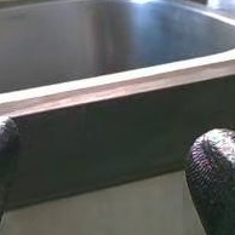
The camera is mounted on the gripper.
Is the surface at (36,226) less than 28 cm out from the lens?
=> Nope.
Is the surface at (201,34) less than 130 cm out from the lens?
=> Yep.
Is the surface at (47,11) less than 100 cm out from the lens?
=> Yep.
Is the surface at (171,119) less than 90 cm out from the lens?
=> Yep.
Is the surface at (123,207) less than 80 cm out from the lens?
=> Yep.
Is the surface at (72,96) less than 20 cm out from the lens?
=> Nope.
